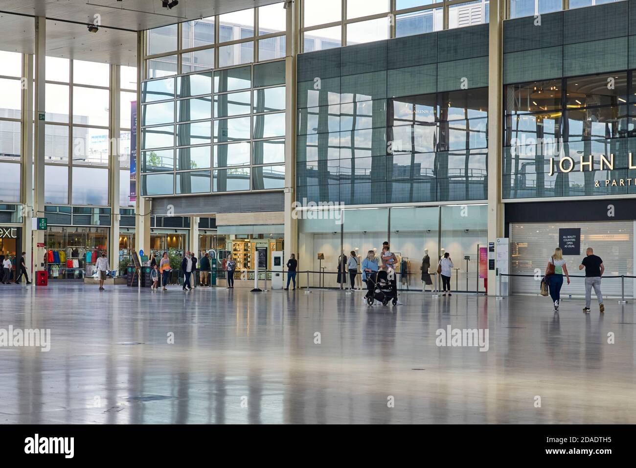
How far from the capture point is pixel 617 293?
31.9 m

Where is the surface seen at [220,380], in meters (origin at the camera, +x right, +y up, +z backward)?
(-1.09, -1.63, -9.45)

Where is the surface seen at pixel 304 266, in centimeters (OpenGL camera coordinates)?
(-68, -159, -4150)

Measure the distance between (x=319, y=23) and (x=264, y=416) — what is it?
1408 inches

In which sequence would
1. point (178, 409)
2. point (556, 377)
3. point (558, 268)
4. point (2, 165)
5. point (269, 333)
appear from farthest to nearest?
point (2, 165) > point (558, 268) > point (269, 333) > point (556, 377) > point (178, 409)

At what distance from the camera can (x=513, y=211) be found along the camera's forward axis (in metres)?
34.9

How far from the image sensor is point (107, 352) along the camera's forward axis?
1222 centimetres

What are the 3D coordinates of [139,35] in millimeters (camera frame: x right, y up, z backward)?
(-10114, 11221, -47938)

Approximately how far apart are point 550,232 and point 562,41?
7.56 meters

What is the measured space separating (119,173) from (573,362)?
48931mm

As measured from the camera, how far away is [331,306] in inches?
1022

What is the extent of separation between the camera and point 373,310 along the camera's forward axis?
23.9 meters

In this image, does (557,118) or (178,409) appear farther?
(557,118)

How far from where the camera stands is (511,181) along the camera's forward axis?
34625 mm

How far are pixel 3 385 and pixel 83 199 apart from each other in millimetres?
53208

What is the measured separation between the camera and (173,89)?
46469mm

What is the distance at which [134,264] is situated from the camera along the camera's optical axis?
45.1 metres

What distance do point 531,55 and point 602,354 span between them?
23.9m

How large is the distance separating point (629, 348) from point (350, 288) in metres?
25.6

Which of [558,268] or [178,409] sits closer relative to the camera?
[178,409]

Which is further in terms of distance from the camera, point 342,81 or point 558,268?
point 342,81

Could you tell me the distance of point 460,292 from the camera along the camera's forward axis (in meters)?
36.4

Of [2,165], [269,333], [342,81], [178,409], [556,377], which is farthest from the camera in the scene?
[2,165]
